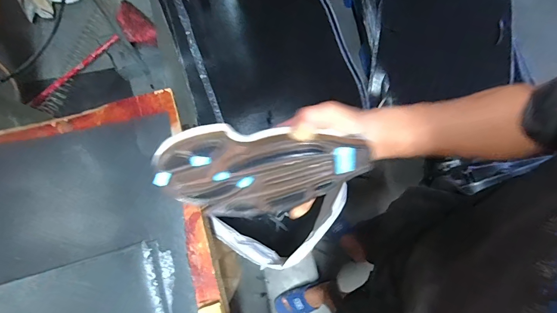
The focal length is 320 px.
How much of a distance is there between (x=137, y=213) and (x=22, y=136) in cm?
23.1

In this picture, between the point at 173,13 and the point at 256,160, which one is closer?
the point at 256,160

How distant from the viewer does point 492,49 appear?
1542mm

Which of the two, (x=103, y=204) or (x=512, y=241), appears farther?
(x=103, y=204)

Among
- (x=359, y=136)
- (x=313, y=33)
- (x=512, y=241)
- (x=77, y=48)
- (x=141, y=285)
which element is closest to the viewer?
(x=512, y=241)

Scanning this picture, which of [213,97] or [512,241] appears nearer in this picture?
[512,241]

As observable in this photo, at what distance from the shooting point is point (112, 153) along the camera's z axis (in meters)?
0.523

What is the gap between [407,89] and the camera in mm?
1802

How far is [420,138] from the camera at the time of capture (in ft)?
1.220

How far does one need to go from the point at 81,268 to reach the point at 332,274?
1009 mm

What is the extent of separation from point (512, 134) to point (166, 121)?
0.480 metres

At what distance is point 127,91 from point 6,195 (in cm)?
111.3

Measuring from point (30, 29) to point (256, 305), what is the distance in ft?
4.954

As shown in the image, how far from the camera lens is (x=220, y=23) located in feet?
4.088

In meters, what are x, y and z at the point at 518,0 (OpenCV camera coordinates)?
(1.153, -0.753, 1.538)

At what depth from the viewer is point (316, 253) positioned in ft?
4.413

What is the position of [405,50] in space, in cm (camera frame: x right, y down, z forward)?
(66.1, -54.9, 166.1)

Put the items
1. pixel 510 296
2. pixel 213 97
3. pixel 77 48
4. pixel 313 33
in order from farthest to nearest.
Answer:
1. pixel 77 48
2. pixel 313 33
3. pixel 213 97
4. pixel 510 296

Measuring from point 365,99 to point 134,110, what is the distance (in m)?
0.932

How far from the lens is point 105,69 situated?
4.732 ft

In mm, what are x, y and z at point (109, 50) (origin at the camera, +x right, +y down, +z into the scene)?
(-759, -480, 1439)

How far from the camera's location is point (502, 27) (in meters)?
1.378

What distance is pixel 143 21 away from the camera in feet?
4.548
